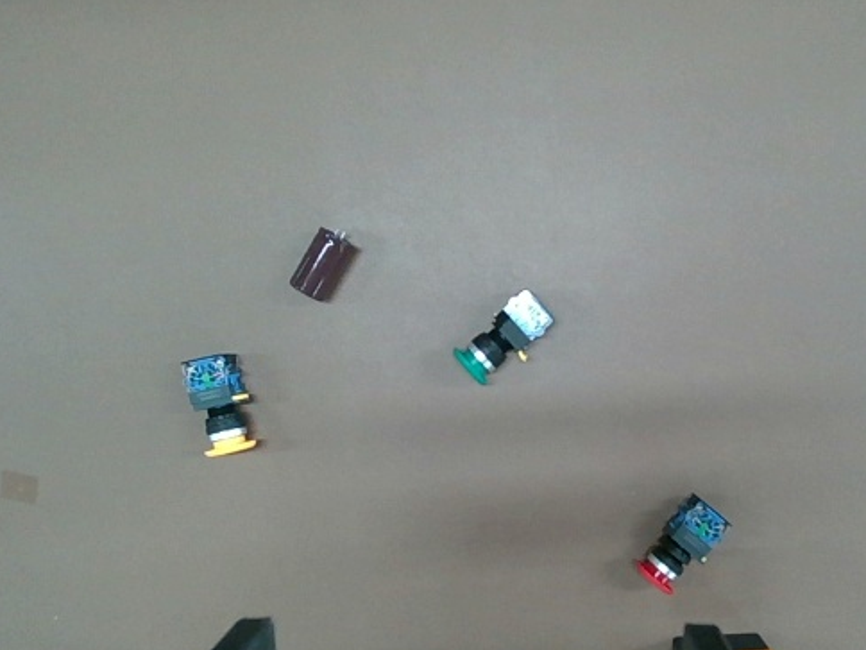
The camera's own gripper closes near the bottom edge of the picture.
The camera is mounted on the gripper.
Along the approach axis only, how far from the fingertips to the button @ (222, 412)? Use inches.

15.0

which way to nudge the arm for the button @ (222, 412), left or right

left

